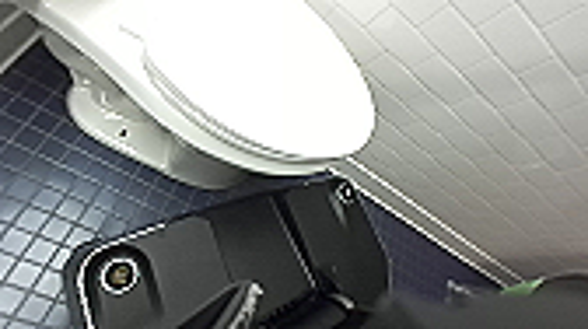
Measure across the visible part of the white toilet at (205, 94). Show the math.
Actual size ≈ 73.0 cm
Edges: (71, 94), (369, 94)
Size in pixels = 369 - 71 = 298 px
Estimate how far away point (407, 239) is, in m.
1.379
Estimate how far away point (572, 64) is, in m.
0.622
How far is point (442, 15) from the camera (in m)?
0.624
